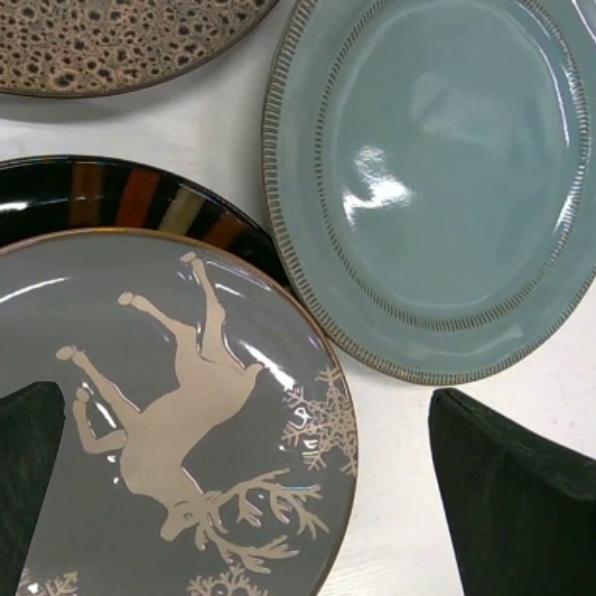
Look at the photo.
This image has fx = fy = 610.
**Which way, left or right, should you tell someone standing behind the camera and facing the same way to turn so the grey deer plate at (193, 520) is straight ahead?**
left

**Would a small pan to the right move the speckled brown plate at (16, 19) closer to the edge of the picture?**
yes

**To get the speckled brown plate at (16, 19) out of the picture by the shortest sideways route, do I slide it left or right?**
left

